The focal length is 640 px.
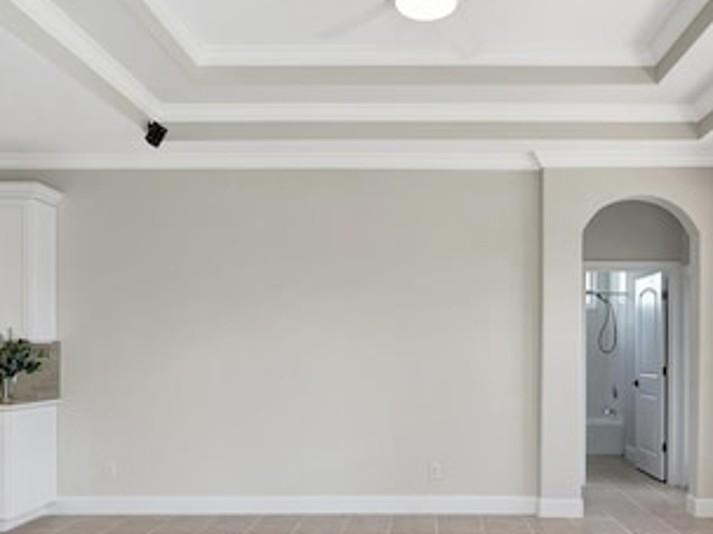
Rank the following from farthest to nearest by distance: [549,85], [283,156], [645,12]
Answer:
[283,156] → [549,85] → [645,12]

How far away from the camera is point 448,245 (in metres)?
5.00

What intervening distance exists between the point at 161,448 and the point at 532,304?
3.10 metres

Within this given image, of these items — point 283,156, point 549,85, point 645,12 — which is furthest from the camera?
point 283,156

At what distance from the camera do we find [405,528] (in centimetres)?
440

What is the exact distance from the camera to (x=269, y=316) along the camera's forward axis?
16.7ft

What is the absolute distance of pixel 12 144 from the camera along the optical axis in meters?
5.16

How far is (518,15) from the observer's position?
3660 mm

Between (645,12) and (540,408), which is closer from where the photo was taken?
(645,12)

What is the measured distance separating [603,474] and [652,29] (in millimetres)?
4355

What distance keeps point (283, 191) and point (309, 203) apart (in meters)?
0.22

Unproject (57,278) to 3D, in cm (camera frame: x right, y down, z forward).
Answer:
(-227, 14, 531)

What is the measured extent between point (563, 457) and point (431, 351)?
1299 mm

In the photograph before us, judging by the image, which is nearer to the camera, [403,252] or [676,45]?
[676,45]

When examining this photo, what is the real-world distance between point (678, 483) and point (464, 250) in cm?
307

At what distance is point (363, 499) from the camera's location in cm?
480

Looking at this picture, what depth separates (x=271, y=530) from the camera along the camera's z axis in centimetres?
447

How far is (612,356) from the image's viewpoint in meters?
7.87

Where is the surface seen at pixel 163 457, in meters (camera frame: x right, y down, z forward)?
(-1.47, 1.51, 5.04)

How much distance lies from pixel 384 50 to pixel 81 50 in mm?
1699

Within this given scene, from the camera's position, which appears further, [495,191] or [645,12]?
[495,191]

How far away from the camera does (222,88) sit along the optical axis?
4.57 meters

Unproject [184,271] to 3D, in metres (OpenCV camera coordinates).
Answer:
(-1.30, 0.07, 5.22)
